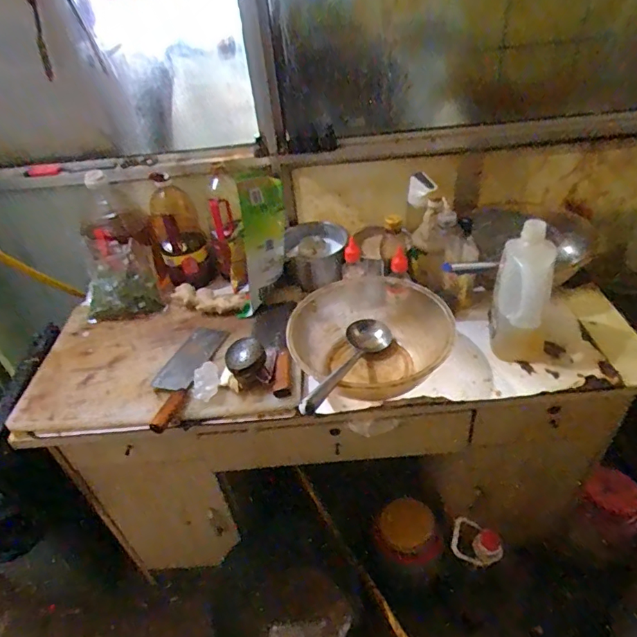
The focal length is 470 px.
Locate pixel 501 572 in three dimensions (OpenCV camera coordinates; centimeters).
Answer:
(46.9, 65.2, 120.0)

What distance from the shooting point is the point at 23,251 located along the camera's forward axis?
1153mm

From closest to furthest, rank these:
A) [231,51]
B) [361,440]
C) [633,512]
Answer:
[361,440] → [231,51] → [633,512]

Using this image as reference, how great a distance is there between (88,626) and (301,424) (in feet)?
3.475

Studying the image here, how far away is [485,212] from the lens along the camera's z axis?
3.709 feet

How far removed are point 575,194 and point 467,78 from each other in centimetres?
38.5

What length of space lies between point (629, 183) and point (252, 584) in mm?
1386

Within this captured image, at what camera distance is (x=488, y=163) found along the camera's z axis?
1102 millimetres

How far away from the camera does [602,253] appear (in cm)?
125.5

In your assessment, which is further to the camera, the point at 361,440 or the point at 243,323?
the point at 243,323

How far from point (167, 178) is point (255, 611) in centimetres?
110.1

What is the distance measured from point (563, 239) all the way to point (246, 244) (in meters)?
0.700

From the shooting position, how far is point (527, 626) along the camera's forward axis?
1.162 m

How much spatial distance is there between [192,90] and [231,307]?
0.532 meters

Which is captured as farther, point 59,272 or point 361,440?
point 59,272

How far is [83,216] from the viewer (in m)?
1.091

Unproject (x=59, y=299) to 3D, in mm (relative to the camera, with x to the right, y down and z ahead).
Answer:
(-690, -51, 1246)

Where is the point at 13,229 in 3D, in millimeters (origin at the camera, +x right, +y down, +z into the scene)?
(-740, -216, 1136)

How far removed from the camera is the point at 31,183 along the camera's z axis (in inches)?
43.25

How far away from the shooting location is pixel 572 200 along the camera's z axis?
115.4 cm

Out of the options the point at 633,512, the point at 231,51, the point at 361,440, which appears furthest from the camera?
the point at 633,512

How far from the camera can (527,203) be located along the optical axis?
108.5 cm
